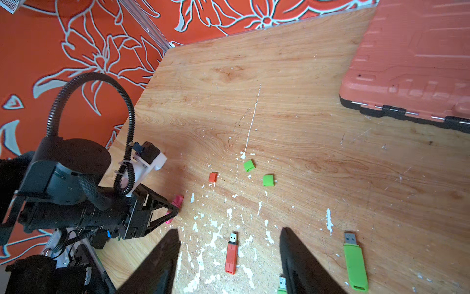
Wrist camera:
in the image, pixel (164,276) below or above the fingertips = below
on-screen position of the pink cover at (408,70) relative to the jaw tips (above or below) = above
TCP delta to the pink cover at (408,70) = 23.0 centimetres to the right / 7.1 centimetres up / 16.9 centimetres forward
